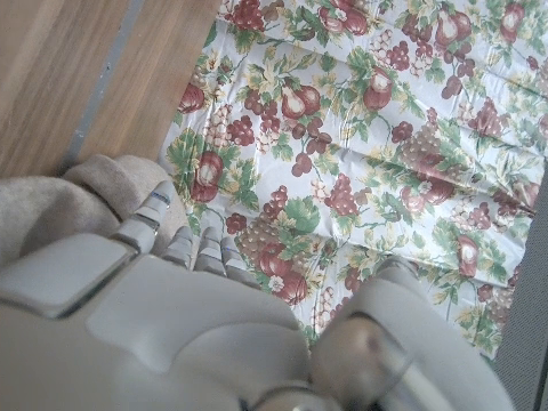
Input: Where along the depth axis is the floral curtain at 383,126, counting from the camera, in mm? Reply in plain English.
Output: The distance from the camera to the floral curtain at 383,126 is 588 mm.
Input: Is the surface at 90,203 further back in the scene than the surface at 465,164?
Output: No.
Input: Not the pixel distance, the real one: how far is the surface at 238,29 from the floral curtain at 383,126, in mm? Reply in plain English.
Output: The real-world distance between the surface at 238,29 and the floral curtain at 383,126 is approximately 369 mm.
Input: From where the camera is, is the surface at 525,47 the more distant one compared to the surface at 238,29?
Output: Yes.
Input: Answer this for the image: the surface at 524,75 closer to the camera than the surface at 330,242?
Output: No.
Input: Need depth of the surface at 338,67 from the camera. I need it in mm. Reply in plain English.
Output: The range from the camera to the surface at 338,67 is 558 mm.
